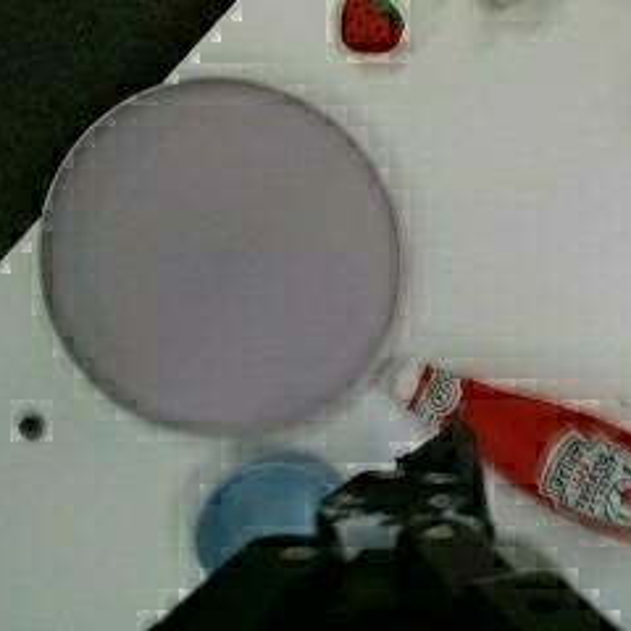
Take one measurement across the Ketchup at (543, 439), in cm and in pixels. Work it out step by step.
Physical size ≈ 6.0 cm
Opposite edges: (520, 487), (560, 407)
Size in the image = sqrt((560 - 520)^2 + (487 - 407)^2) = 89 px
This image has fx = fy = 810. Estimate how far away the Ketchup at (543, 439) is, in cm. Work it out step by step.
Depth = focal length * physical size / size in the image = 810 * 6.0 / 89 = 54.6 cm
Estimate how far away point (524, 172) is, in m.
0.588
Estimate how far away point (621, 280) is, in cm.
59.0
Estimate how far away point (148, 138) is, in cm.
57.3
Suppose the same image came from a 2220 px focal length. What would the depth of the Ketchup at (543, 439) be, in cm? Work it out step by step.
Depth = focal length * physical size / size in the image = 2220 * 6.0 / 89 = 149.7 cm
